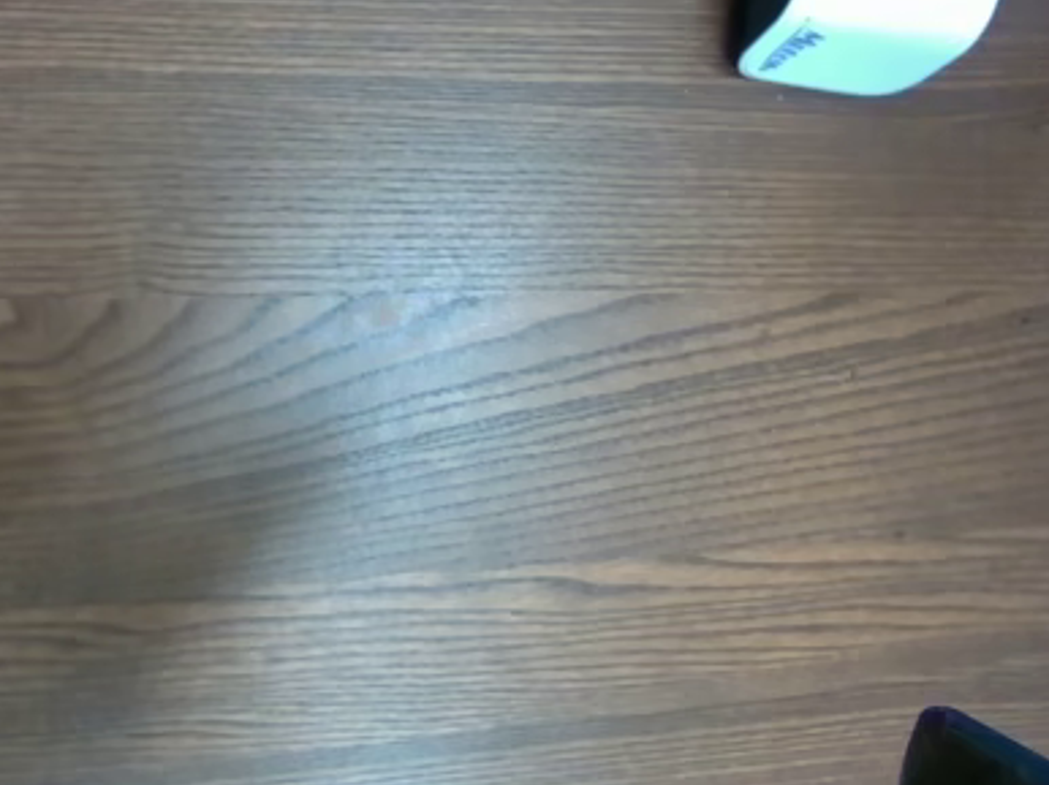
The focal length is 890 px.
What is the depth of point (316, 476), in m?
0.368
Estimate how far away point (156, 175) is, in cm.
34.8
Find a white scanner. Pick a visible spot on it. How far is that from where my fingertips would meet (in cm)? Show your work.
Where the fingertips would meet: at (419, 754), depth ≈ 9.5 cm
White scanner: at (862, 17), depth ≈ 34.5 cm
Ahead = object depth - fingertip depth = 34.5 - 9.5 = 25.0 cm
Right of the fingertips ≈ 17.2 cm
Down from the fingertips ≈ -20.1 cm
Straight-line distance = √(ahead² + right² + down²) = √(25.0² + 17.2² + (-20.1)²) = 36.4 cm
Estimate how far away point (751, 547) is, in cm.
41.5
